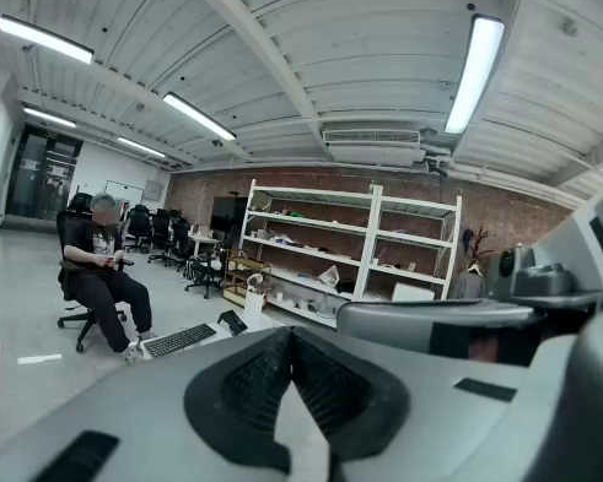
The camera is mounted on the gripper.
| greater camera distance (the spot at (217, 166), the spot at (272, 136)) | the spot at (217, 166) |
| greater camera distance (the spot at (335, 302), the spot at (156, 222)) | the spot at (156, 222) |
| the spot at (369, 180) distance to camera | 9.2ft |
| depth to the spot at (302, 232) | 10.5ft |
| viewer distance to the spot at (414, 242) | 8.1ft |
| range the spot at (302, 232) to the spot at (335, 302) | 4.2ft |
